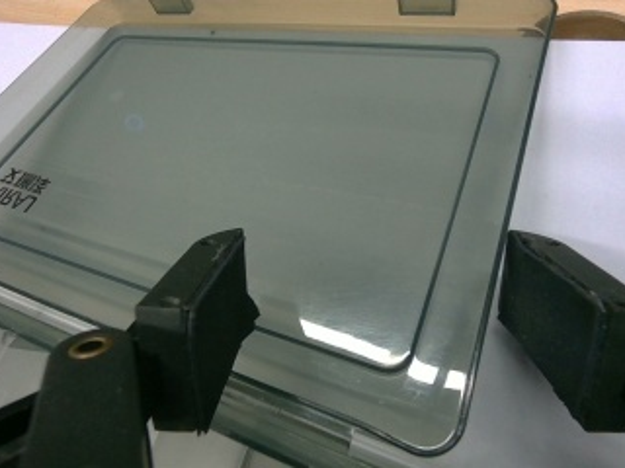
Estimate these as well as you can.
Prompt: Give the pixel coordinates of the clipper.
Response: clipper not visible

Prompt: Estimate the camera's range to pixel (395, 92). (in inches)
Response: 5.5 inches

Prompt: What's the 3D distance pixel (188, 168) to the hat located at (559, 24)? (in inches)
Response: not in this picture

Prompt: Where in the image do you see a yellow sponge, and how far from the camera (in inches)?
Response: not in this picture

